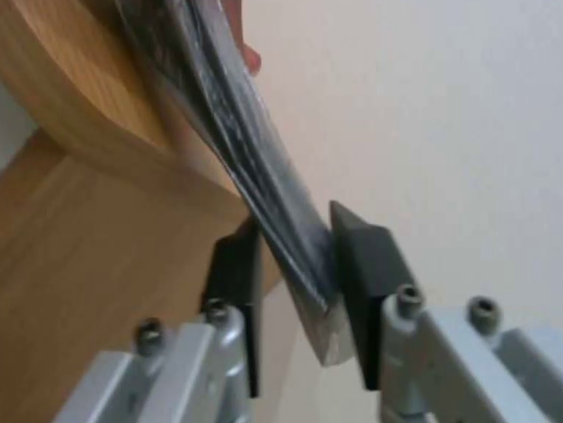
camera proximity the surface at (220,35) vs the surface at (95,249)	surface at (220,35)
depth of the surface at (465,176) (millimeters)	363
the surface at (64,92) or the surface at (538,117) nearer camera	surface at (64,92)
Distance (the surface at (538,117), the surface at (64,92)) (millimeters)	408
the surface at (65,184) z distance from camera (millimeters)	106
